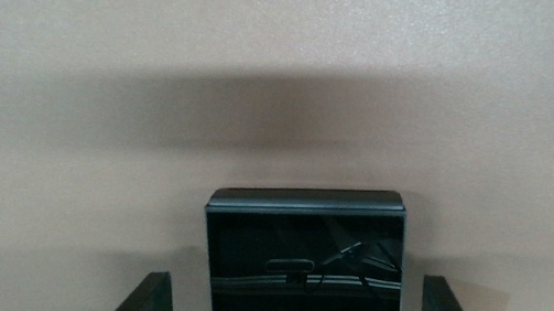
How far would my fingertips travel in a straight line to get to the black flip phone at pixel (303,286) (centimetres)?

1.3 centimetres away.

